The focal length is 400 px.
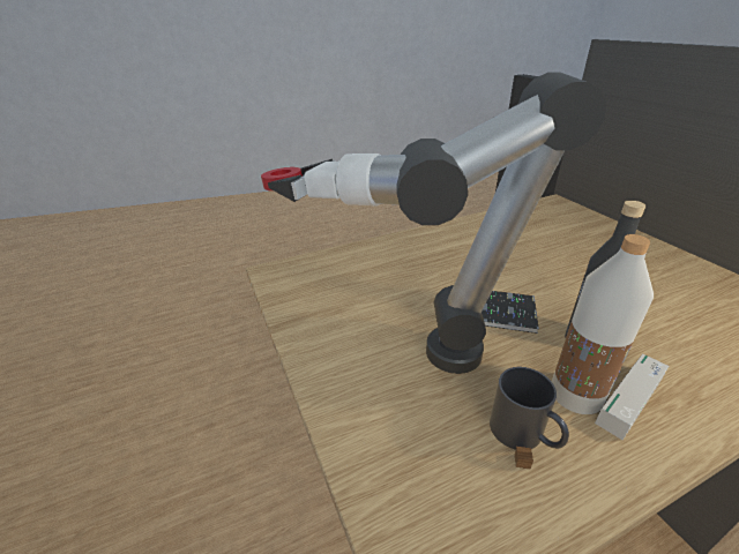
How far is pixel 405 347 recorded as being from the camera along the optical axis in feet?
2.70

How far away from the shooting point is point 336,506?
22.33 inches

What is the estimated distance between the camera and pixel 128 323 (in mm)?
2352

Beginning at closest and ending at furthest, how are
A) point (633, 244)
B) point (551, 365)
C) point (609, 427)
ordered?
point (633, 244), point (609, 427), point (551, 365)

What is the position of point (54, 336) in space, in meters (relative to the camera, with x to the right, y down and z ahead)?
(-1.776, 0.336, 2.272)

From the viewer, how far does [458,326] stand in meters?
0.70

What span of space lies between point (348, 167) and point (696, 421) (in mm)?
698

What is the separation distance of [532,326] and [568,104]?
484mm

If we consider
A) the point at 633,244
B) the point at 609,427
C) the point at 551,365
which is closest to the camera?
the point at 633,244

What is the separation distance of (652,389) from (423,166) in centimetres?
56.1

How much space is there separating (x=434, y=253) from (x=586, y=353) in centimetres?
56.8

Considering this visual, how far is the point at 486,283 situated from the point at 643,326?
0.45 metres

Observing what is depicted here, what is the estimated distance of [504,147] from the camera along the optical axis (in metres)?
0.50

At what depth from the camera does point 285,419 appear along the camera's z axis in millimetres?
1778

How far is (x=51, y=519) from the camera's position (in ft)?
4.74

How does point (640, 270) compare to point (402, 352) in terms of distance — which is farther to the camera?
point (402, 352)

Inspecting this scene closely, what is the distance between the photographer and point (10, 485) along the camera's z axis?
1.55m

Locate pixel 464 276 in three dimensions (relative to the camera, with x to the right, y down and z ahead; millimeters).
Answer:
(162, -1, 683)

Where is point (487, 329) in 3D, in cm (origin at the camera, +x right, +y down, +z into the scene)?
(25.4, 11.3, 86.4)

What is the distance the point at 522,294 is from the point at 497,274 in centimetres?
32.2

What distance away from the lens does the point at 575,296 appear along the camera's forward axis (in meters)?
0.96

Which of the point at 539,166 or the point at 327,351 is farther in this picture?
the point at 327,351

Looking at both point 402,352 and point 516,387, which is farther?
point 402,352
